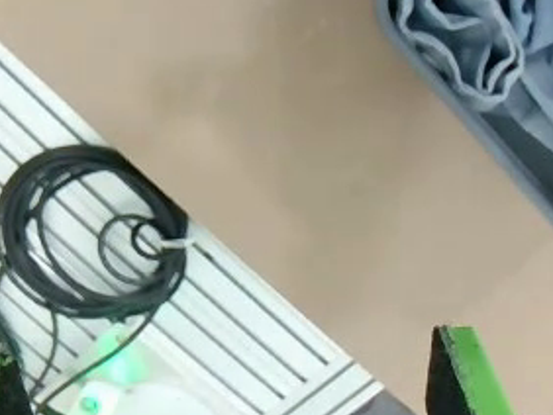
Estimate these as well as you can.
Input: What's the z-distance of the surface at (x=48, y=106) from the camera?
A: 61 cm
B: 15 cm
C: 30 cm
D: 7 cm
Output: A
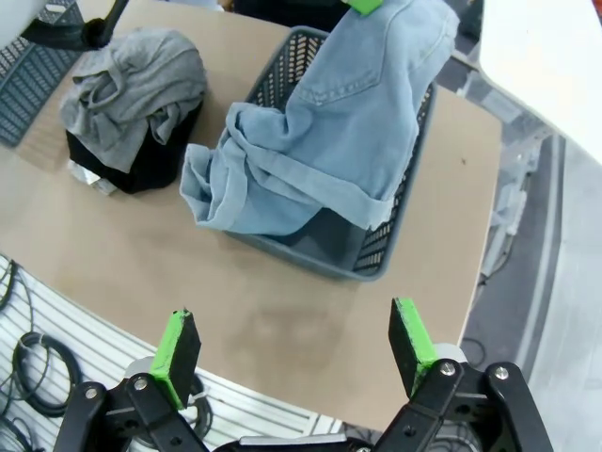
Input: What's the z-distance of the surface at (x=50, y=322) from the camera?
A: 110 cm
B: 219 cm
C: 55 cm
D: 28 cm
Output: C
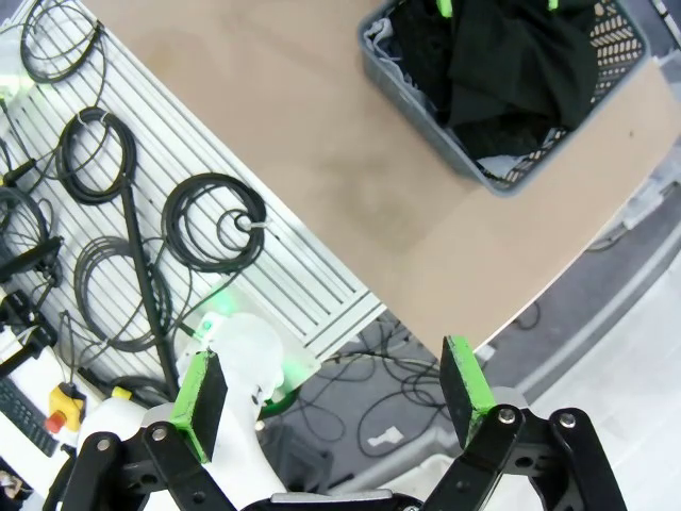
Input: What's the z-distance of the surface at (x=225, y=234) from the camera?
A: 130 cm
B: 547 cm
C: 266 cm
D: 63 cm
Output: D
